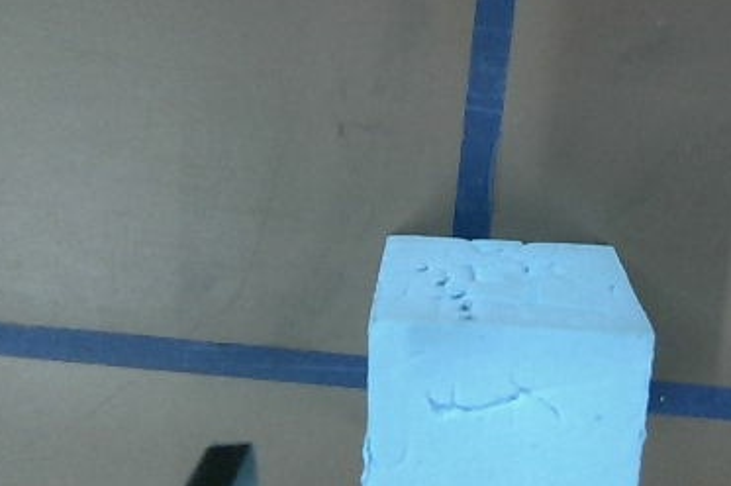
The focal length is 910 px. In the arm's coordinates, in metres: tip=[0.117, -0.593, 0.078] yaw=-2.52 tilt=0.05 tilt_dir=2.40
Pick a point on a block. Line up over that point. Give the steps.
Block: at (510, 347)
Going straight down, the gripper lands at: (516, 387)
Offset right in the image ≈ -0.001 m
Offset up in the image ≈ 0.009 m
Image right, in the arm's axes = (cos(yaw), sin(yaw)) = (cos(-2.52), sin(-2.52)) = (-0.813, -0.582)
Image up, in the arm's axes = (-sin(yaw), cos(yaw)) = (0.582, -0.813)
Move = offset right × image right + offset up × image up = -0.001 × (-0.813, -0.582) + 0.009 × (0.582, -0.813) = (0.006, -0.007) m
Target = tip + move = (0.117, -0.593) + (0.006, -0.007) = (0.123, -0.600) m
Distance to move = √(0.006² + (-0.007)²) = 0.009 m
Lined up to begin with (within 0.02 m)? 0.009 < 0.02, so yes
